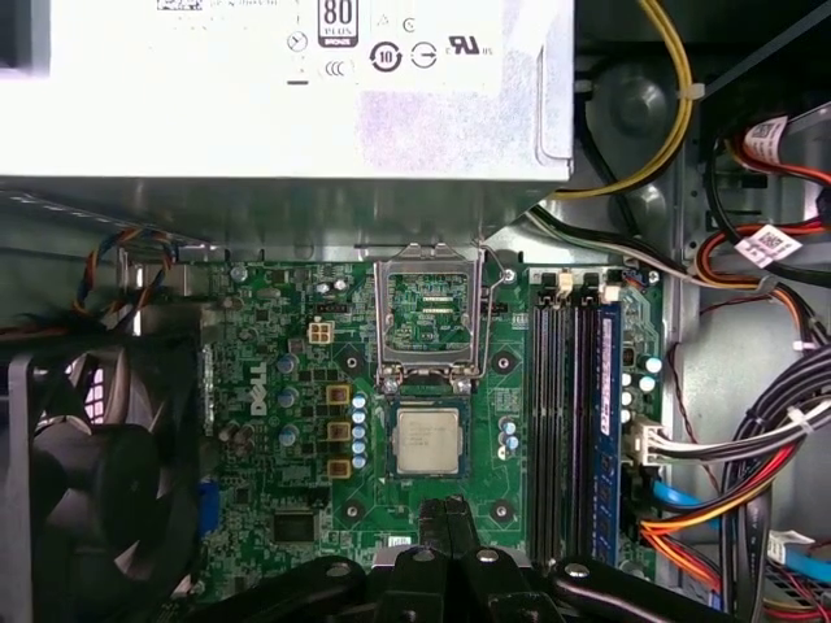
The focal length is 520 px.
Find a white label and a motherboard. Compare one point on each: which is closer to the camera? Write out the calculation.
White label: at (762, 136), depth ≈ 19.9 cm
Motherboard: at (373, 390), depth ≈ 25.9 cm
Comparison: 19.9 < 25.9
Answer: white label
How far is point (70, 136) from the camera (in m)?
0.111
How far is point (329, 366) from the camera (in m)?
0.258
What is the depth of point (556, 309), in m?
0.254
